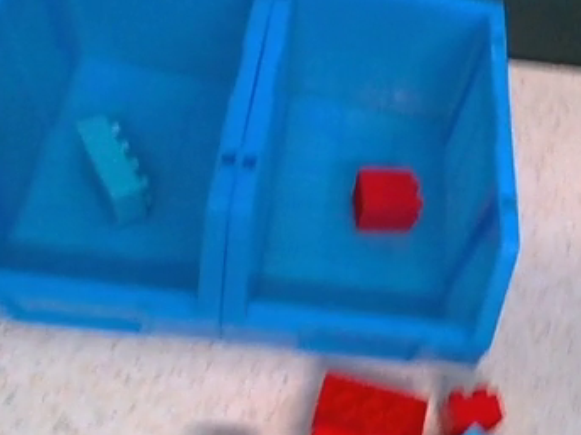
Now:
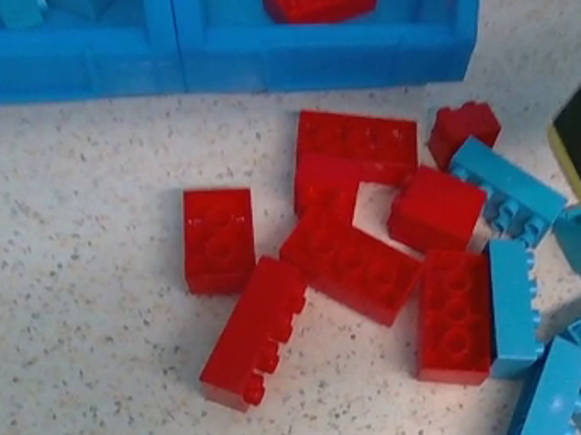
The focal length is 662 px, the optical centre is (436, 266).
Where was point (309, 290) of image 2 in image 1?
out of view
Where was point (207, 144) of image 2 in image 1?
[239, 382]
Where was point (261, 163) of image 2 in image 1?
[282, 408]
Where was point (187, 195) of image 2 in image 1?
out of view
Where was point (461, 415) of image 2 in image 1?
out of view
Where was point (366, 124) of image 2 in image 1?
[382, 395]
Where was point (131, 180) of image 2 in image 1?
[164, 409]
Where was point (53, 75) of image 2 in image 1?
[119, 317]
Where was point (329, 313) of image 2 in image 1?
out of view
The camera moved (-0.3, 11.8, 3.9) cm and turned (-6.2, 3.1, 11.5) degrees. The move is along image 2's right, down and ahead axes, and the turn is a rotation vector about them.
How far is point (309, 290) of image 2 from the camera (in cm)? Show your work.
In image 1: out of view, so can't triangulate
Depth by eye ≈ 33.1 cm
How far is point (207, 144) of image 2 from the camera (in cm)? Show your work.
In image 1: (239, 382)
Lens distortion: small
With the camera's turn undone = (239, 382) rotated by (6.2, -3.1, -11.5) degrees = (223, 351)
Shift in y = 351 - 144 = 207 px
Pixels from centre = 351 - 266 = 85 px
Depth = (focal length × move down - pixels from centre × move ahead) / shift = (662 × 11.8 - 85 × 3.9) / 207 = (7811.6 - 331.5) / 207 = 7480.1 / 207 = 36.1 cm
